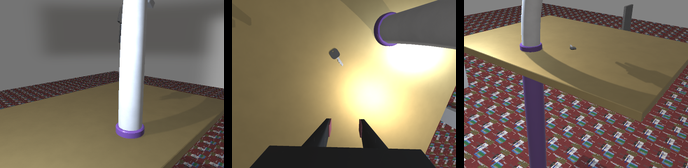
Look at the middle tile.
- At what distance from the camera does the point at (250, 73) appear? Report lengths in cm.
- About 36.7 centimeters
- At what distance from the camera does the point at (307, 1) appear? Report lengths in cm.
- About 35.8 centimeters
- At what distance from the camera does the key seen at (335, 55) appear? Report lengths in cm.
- About 40.6 centimeters
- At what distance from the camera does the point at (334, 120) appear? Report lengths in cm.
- About 46.2 centimeters
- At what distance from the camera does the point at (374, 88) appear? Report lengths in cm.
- About 46.9 centimeters
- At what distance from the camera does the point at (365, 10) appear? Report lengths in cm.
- About 39.9 centimeters
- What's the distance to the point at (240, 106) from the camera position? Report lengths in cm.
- About 38.0 centimeters
